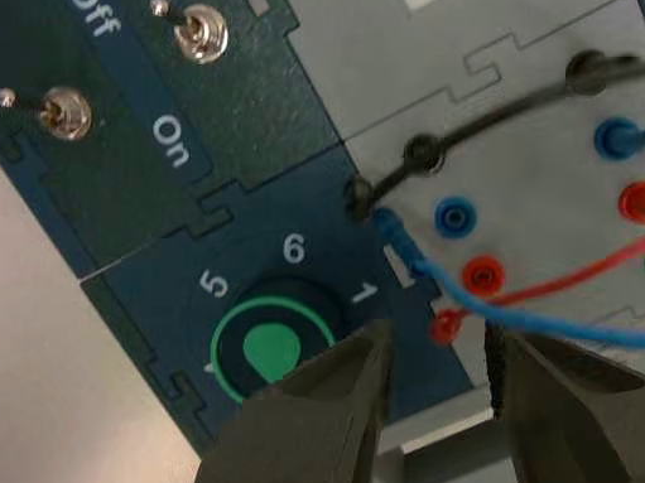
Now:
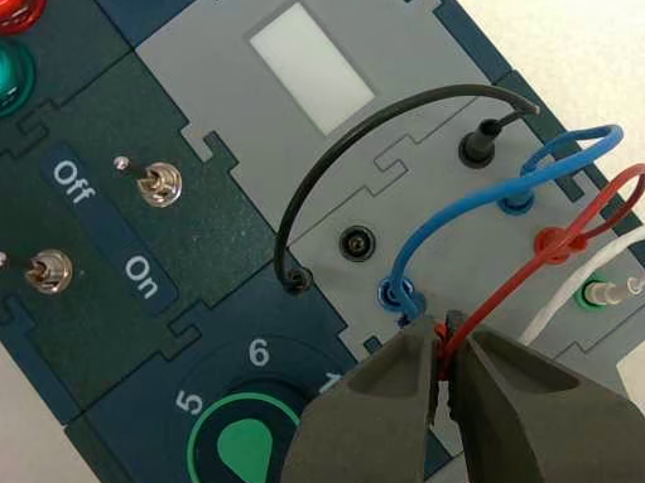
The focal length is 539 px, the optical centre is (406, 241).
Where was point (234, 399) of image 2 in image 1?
[263, 302]
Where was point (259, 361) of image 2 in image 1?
[293, 257]
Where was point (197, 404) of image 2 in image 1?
[221, 287]
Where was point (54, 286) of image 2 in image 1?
[71, 133]
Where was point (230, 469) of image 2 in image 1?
[252, 366]
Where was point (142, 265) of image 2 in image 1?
[172, 127]
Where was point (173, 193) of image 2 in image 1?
[216, 49]
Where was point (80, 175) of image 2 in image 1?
[102, 0]
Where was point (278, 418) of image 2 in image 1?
[308, 327]
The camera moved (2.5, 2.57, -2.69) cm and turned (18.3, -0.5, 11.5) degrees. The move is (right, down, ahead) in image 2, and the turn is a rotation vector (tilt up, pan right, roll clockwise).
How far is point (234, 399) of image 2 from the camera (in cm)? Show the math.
Same point in image 1: (263, 302)
Lens distortion: small
With the camera's turn undone = (263, 302) rotated by (-18.3, 0.5, -11.5) degrees = (289, 519)
Disparity in y = 519 - 399 = 120 px
Pixels from centre = 519 - 241 = 278 px
Depth = (focal length * move down - pixels from centre * move ahead) / disparity = (539 * 2.57 - 278 * (-2.69)) / 120 = (1385.23 - (-747.82)) / 120 = 2133.05 / 120 = 17.8 cm
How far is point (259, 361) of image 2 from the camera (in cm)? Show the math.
Same point in image 1: (293, 257)
Lens distortion: small
With the camera's turn undone = (293, 257) rotated by (-18.3, 0.5, -11.5) degrees = (314, 460)
Disparity in y = 460 - 361 = 99 px
Pixels from centre = 460 - 241 = 219 px
Depth = (focal length * move down - pixels from centre * move ahead) / disparity = (539 * 2.57 - 219 * (-2.69)) / 99 = (1385.23 - (-589.11)) / 99 = 1974.34 / 99 = 19.9 cm
